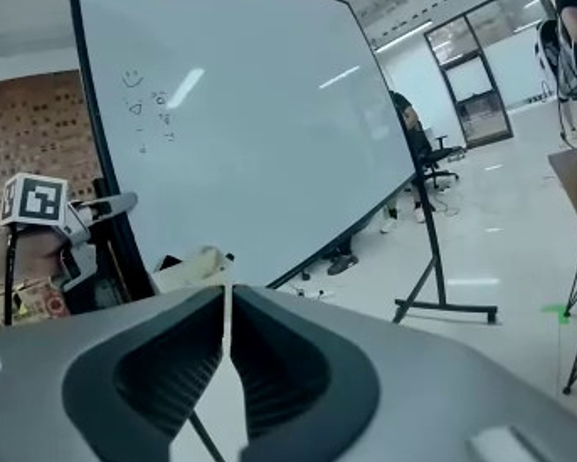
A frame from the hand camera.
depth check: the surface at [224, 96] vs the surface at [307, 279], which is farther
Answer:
the surface at [307, 279]
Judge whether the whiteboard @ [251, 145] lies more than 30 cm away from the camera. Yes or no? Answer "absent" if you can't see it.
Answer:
yes
